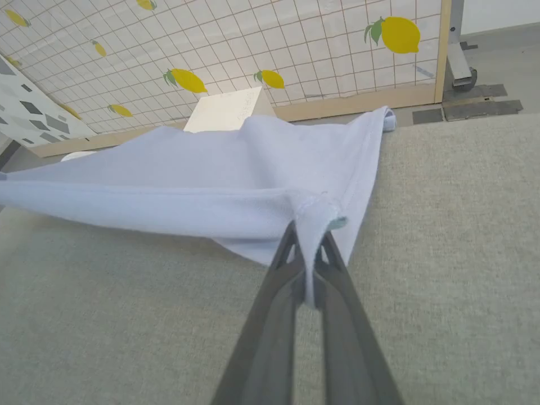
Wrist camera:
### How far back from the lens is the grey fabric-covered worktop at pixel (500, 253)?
15.1 centimetres.

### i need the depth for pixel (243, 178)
26.1 centimetres.

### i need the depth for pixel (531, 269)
14.1 centimetres.

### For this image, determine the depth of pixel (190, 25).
63.0 centimetres.

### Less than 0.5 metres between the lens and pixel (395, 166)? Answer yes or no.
Yes.

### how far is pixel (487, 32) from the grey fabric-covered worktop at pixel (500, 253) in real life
74.4 centimetres.

